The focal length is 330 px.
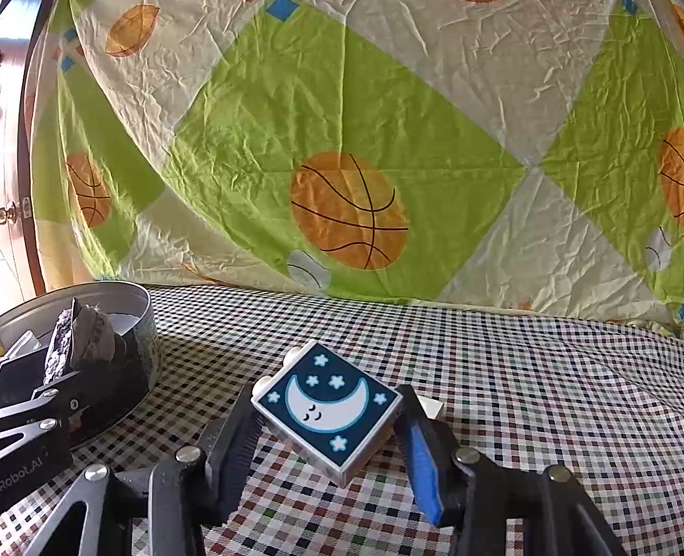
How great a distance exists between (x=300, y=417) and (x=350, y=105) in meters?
0.378

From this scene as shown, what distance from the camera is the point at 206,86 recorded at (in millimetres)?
382

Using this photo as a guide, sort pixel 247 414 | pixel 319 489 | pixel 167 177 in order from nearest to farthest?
pixel 247 414
pixel 319 489
pixel 167 177

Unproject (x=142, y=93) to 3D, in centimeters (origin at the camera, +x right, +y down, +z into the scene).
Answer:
(-32.1, -31.6, 39.9)

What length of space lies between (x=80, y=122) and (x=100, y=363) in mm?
614

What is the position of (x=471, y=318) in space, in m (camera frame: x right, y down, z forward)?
(0.176, 0.052, 0.412)

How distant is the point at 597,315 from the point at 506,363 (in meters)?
0.212

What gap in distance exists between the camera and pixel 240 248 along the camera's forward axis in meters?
0.482

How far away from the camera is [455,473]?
6.6cm

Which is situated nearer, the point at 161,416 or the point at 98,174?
the point at 161,416

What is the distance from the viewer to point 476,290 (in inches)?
16.70

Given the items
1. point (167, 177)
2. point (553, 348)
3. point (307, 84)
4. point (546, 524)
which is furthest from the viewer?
point (167, 177)

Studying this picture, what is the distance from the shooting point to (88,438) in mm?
174

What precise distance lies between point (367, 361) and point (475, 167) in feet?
0.871

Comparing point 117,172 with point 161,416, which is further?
point 117,172

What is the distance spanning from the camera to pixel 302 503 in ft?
0.521

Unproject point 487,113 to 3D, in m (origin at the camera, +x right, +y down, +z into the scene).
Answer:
(0.181, -0.206, 0.336)

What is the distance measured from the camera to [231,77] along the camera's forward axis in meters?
0.373

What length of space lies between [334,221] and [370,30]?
26.8 cm

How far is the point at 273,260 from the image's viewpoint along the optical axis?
1.573 feet

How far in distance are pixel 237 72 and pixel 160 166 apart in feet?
0.652

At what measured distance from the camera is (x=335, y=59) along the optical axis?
347 millimetres

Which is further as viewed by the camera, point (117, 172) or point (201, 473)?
point (117, 172)
